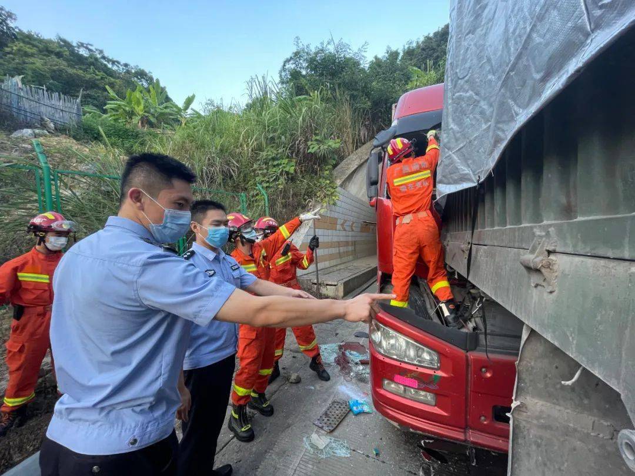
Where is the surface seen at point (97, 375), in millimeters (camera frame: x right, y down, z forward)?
(-774, 485, 1031)

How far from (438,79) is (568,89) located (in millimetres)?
14538

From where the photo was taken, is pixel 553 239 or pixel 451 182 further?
pixel 451 182

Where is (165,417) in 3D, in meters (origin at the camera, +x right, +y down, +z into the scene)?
(-0.58, 0.69, 1.13)

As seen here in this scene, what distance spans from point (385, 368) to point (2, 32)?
33.7m

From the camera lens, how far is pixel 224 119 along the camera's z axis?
848 cm

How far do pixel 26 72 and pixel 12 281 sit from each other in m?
24.1

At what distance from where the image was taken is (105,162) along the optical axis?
16.7 ft

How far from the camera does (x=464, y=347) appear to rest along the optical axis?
1.62 metres

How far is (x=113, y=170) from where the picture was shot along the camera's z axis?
198 inches

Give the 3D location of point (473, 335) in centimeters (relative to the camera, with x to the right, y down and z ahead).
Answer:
(86, 54, 162)

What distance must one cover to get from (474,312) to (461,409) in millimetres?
719

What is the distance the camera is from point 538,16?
77cm

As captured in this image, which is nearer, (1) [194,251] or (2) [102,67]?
(1) [194,251]

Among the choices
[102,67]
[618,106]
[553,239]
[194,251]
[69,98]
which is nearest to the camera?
[618,106]

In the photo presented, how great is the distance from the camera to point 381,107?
11742mm

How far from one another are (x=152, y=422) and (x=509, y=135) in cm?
160

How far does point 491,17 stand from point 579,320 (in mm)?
1182

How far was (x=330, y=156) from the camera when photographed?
8328mm

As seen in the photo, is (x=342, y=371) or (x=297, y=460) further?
(x=342, y=371)

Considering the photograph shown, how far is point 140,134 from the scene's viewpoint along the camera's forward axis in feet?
32.3

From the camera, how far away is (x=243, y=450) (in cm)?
231

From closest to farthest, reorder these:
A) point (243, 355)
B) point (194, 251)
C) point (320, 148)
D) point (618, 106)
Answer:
point (618, 106), point (194, 251), point (243, 355), point (320, 148)
